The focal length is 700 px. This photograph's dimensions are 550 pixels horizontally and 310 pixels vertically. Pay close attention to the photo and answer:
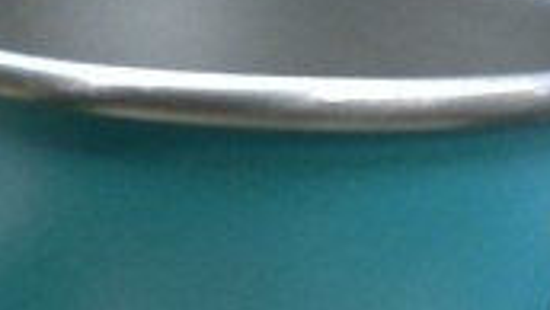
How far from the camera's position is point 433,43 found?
108mm

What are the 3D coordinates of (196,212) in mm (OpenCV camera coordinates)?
(-6, 4, 49)

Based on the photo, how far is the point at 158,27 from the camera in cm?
11.3

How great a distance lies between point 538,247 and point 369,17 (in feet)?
0.208

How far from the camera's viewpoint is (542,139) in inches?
2.08

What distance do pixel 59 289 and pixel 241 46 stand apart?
0.239 feet

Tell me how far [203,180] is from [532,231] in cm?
2.8

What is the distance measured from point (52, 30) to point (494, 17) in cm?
6.0

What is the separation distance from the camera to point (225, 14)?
0.120 meters

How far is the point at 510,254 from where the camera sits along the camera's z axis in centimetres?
5.7

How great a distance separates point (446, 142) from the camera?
0.049 m

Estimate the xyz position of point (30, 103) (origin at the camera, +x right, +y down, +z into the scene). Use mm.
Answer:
(-17, -4, 48)

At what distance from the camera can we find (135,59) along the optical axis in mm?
110

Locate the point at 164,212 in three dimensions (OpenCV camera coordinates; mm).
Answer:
(-8, 4, 49)

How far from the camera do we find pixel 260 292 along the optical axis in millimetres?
52

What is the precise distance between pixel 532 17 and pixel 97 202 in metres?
0.069

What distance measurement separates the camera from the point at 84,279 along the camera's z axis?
5.4 centimetres
